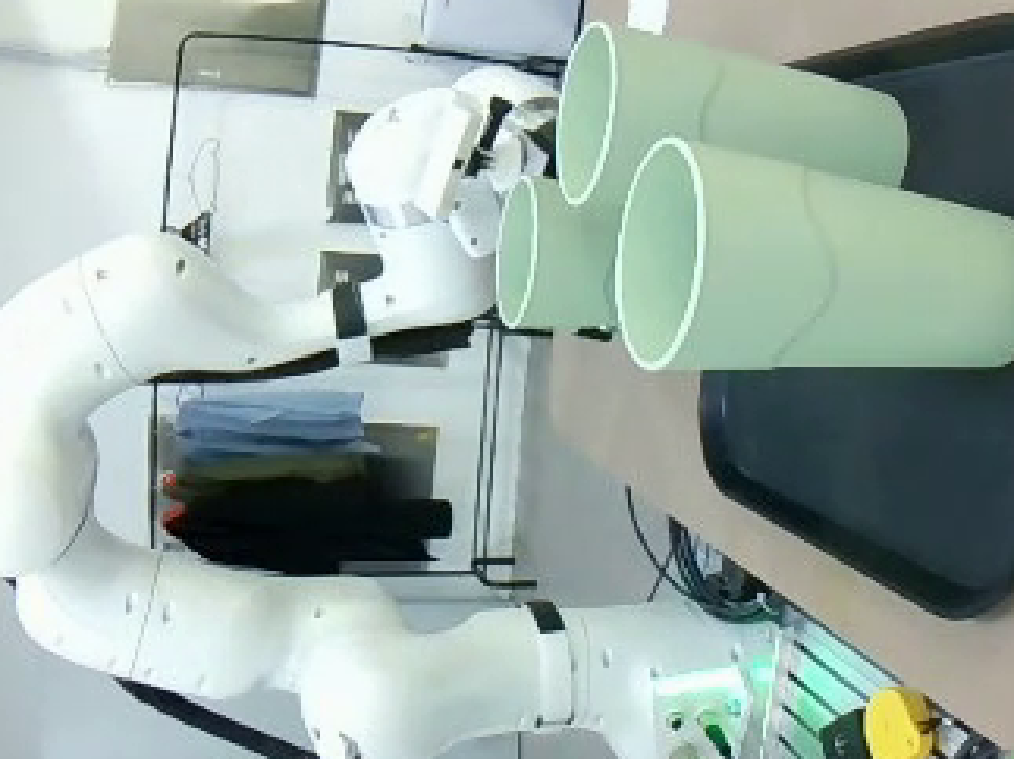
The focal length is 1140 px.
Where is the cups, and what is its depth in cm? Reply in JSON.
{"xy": [827, 271], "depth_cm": 39.9}
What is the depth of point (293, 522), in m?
4.173
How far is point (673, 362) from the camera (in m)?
0.405
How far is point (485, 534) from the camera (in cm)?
446.3
